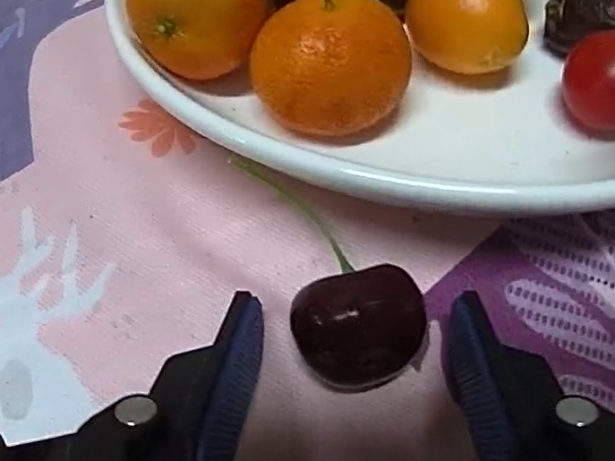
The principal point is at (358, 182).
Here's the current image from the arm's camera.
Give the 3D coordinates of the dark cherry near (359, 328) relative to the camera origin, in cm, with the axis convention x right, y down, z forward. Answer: (0.1, 3.1, 10.7)
